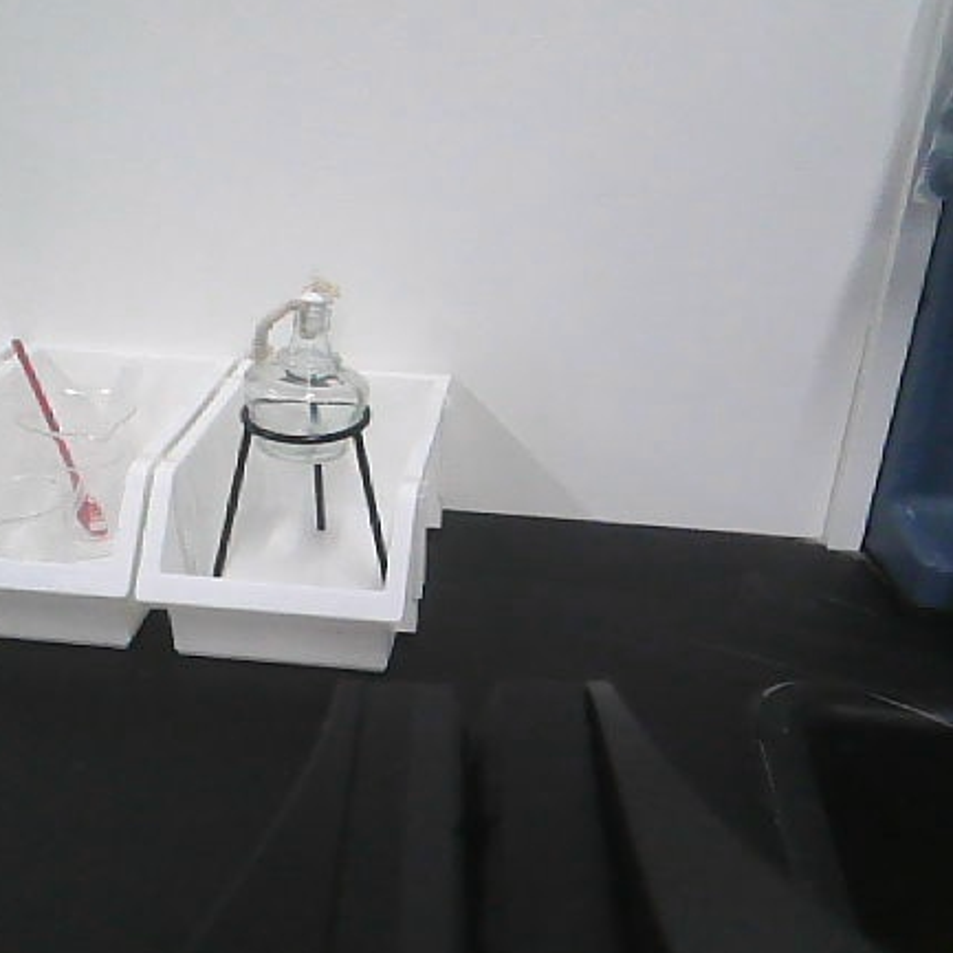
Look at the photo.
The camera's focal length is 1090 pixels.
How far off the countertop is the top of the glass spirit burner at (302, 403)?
Approximately 19.7cm.
